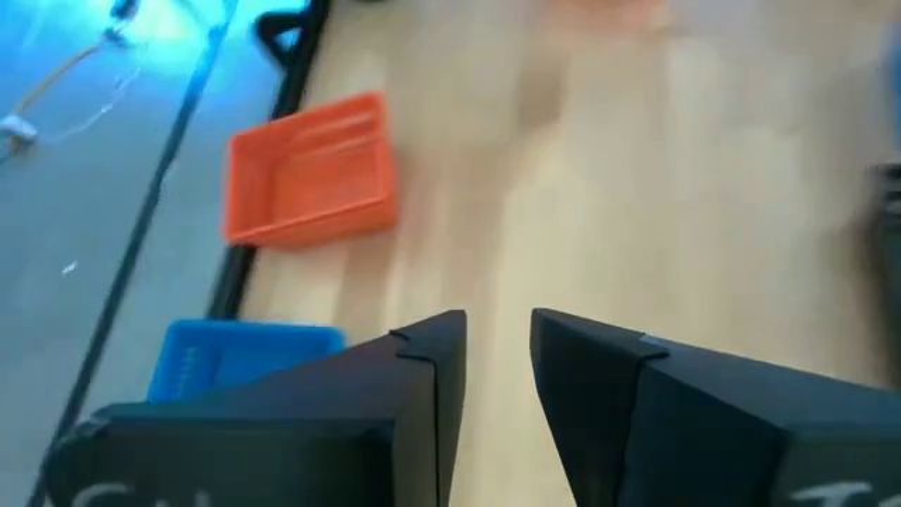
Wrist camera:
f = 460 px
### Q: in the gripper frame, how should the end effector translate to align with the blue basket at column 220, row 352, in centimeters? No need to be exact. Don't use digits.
twenty-one centimetres left, then sixteen centimetres down

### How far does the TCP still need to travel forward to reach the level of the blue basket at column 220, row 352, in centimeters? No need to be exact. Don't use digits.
twenty-four centimetres

